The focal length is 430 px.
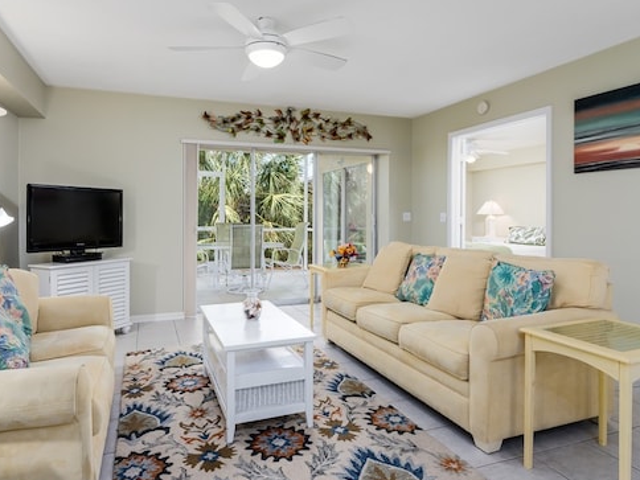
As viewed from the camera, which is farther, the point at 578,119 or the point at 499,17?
the point at 578,119

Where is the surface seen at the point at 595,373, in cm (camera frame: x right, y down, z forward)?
(146, 71, 234)

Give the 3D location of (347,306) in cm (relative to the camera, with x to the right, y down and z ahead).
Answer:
(22, 54, 352)

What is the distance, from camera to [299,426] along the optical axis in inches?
93.8

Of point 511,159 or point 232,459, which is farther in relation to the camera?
point 511,159

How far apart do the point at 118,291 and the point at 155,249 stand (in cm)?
72

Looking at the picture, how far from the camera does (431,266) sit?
3432 mm

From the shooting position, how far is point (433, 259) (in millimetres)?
3480

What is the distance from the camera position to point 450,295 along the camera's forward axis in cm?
301

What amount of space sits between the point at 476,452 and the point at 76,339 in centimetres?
222

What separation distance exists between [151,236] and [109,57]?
1904mm

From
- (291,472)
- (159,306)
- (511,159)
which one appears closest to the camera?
(291,472)

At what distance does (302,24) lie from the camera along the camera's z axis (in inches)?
121

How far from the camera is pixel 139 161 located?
15.6ft

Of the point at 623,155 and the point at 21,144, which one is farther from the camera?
the point at 21,144

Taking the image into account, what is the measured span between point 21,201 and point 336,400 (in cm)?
378

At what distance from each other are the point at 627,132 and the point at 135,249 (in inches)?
185

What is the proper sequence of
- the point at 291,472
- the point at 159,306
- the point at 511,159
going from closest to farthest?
1. the point at 291,472
2. the point at 159,306
3. the point at 511,159

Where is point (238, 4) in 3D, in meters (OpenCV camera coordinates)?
(-0.52, -1.49, 2.78)

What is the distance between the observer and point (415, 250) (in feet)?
12.4

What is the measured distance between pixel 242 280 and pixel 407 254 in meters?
3.54

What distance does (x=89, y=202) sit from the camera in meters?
4.25

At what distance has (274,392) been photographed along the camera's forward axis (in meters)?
2.34
